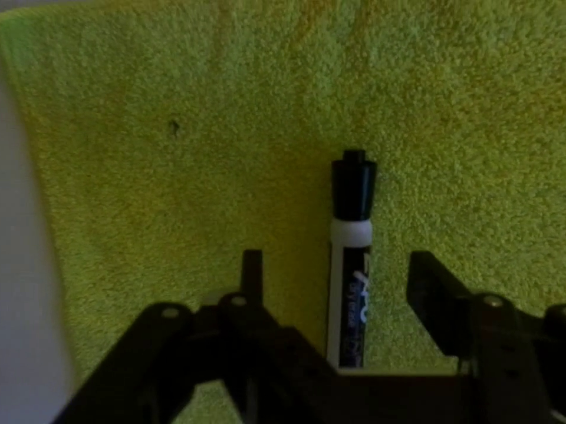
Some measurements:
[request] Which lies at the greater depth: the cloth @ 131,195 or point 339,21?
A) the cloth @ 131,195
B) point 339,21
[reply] A
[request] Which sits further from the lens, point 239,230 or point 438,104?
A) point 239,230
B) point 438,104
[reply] A
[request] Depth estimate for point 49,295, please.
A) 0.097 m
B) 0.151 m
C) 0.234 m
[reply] C
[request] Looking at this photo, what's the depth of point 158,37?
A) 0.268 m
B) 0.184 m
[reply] B
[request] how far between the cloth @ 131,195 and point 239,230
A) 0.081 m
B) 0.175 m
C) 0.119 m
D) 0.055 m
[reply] D
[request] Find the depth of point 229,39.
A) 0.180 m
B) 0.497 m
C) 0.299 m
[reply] A
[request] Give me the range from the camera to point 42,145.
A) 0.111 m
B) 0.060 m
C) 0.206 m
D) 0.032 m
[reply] C
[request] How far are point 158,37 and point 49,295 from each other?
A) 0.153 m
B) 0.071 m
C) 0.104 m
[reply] A
